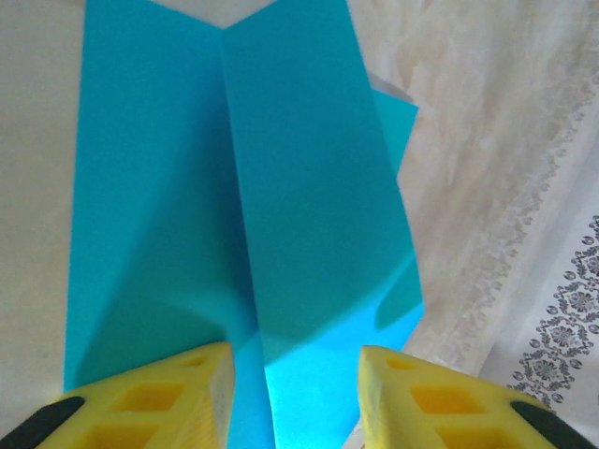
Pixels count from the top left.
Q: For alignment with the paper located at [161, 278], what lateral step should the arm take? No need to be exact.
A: 1 inch left.
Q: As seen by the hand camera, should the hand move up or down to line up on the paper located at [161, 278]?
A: Up.
